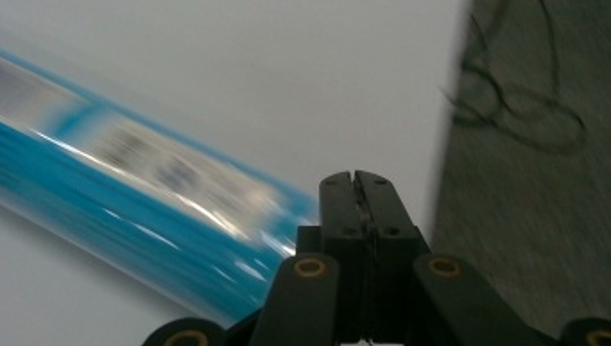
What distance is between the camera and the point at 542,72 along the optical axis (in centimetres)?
120.6

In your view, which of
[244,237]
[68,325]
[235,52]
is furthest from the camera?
[235,52]

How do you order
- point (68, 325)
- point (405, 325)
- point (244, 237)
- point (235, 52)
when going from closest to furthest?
point (405, 325)
point (244, 237)
point (68, 325)
point (235, 52)

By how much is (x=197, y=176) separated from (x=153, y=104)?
7.5cm

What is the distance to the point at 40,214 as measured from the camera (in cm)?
17.2

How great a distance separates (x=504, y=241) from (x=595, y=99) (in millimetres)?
586

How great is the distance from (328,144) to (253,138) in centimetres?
4.1

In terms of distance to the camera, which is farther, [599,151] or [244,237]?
[599,151]

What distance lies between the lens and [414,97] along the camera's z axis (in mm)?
226

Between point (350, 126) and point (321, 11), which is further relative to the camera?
point (321, 11)

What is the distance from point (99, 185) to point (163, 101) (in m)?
0.074

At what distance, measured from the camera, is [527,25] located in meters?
1.268

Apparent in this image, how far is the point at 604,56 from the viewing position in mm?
1240

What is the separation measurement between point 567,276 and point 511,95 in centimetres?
54.4

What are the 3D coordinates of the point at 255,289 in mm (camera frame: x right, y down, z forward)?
(-18, 42, 141)

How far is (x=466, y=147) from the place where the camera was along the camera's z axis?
1099 mm

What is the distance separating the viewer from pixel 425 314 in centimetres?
6.5

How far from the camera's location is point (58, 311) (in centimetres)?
18.2

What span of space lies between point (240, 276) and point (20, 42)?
20.0 centimetres

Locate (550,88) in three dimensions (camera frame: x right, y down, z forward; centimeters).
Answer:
(76.6, -26.3, 118.6)

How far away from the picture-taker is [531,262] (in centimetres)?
98.6

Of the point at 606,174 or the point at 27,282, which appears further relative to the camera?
the point at 606,174

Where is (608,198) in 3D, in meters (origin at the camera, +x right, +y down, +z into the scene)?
(0.859, 0.071, 1.063)
